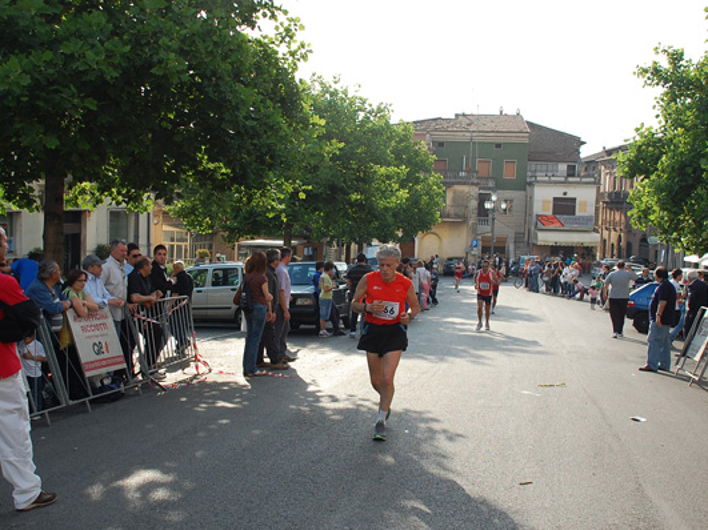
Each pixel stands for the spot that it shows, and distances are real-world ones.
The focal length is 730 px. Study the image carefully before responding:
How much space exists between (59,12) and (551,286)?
1459 inches

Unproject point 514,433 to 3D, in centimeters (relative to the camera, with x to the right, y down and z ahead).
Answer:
(164, 173, 749)

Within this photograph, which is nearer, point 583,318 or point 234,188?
point 234,188

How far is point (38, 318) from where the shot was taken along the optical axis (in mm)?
5029

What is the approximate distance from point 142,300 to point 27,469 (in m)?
5.02

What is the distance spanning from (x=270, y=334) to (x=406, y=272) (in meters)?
9.08

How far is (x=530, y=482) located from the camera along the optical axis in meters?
5.82

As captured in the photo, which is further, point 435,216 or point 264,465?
point 435,216

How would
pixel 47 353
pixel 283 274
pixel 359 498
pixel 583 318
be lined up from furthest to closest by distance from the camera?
pixel 583 318 → pixel 283 274 → pixel 47 353 → pixel 359 498

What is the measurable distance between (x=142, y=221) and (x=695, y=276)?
26763 mm

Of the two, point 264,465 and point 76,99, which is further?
point 76,99

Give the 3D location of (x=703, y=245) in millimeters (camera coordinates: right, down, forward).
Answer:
(8665, -480, 18202)

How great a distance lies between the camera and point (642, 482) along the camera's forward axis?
19.7 ft

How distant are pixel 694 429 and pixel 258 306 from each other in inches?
240

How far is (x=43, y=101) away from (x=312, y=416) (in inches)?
197

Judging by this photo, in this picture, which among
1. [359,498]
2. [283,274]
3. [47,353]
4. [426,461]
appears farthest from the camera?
[283,274]

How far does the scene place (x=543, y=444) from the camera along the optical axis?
23.3 feet

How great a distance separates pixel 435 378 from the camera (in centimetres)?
1079

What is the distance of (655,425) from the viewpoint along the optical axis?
27.4 ft

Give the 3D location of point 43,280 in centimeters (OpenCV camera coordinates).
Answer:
(-343, 17, 795)

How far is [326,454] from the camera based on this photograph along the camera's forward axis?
6.45 meters

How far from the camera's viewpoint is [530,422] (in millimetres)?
8039

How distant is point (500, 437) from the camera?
7.30 metres
